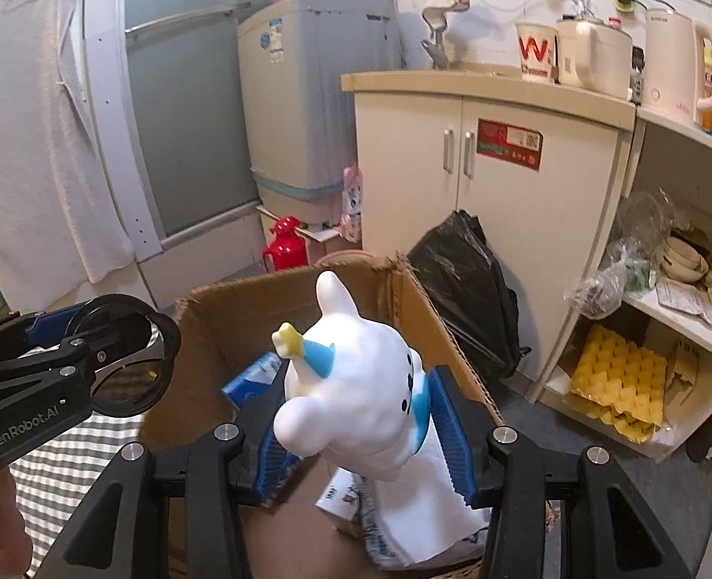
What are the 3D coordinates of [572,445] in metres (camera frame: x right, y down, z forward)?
(0.585, 0.428, 0.682)

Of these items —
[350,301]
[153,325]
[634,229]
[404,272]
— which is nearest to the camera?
[350,301]

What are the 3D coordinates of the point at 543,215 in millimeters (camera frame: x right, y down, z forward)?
(374, -147, 571)

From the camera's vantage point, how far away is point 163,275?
1.23 meters

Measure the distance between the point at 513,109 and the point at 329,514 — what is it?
675 mm

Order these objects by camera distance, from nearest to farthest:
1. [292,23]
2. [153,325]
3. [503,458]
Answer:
[503,458]
[153,325]
[292,23]

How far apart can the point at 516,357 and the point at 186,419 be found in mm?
657

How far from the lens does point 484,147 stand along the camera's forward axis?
0.61 m

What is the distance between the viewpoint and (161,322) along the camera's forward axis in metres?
0.15

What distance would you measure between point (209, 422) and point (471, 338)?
0.57 meters

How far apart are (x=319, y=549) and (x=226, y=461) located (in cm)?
24.9

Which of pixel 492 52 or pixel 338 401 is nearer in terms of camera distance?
pixel 338 401

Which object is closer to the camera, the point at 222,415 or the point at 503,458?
the point at 503,458

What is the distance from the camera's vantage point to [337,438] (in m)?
0.08

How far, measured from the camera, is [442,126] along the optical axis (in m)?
0.66

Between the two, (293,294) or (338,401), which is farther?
(293,294)

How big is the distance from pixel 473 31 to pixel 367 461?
1.20 m

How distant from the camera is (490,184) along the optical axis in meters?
0.64

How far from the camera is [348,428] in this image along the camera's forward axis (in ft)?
0.27

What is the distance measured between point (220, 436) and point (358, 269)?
0.847 feet

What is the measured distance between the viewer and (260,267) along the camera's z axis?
148.9cm

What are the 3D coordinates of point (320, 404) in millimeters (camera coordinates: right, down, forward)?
(-9, 28, 77)

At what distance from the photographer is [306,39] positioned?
2.387 feet
